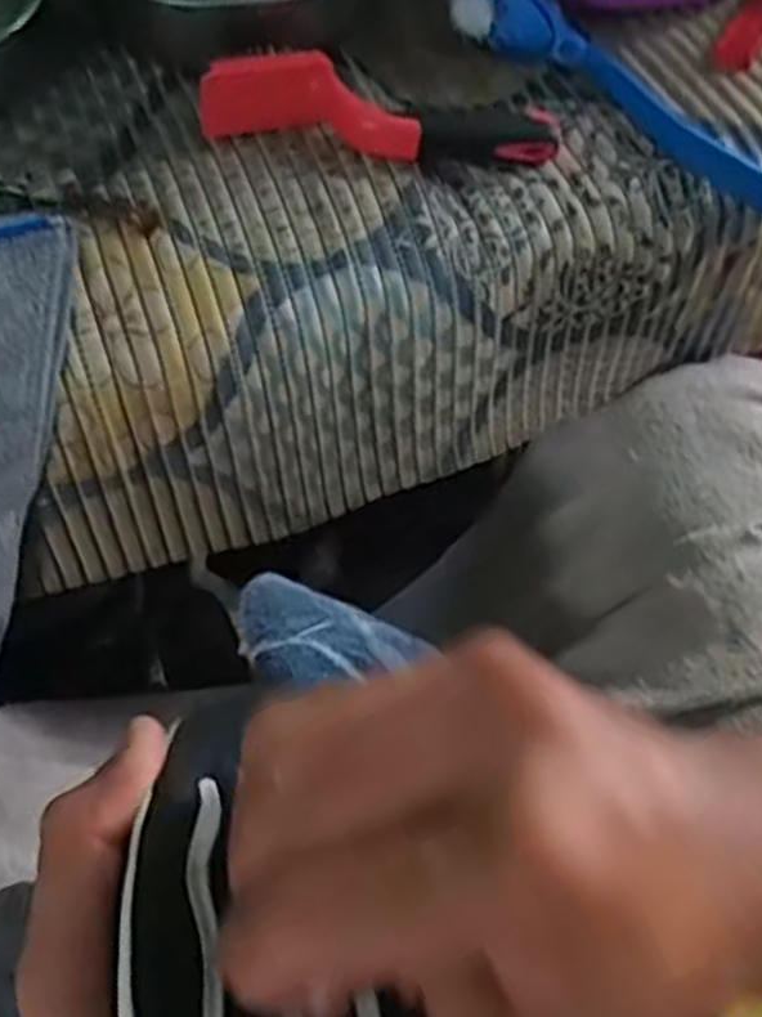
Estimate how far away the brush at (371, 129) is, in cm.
50.8
